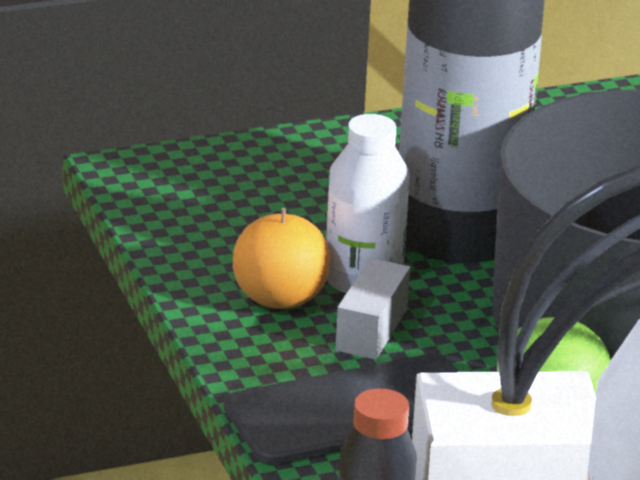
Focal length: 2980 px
ok so point <598, 291> and point <374, 166>, which one is further away from the camera in this shot
Answer:
point <374, 166>
what is distance of point <480, 182> to the camera
Answer:
approximately 2.0 metres
Camera distance of the bottle at <366, 201>?
Answer:
approximately 1.9 metres
Range to point <102, 202>?
Answer:
approximately 2.0 metres
what depth is the block at <372, 308> at
Answer:
approximately 1.9 metres
I'm wondering how far point <480, 182> is from the bottle at <366, 201>.
Answer:
approximately 0.1 metres
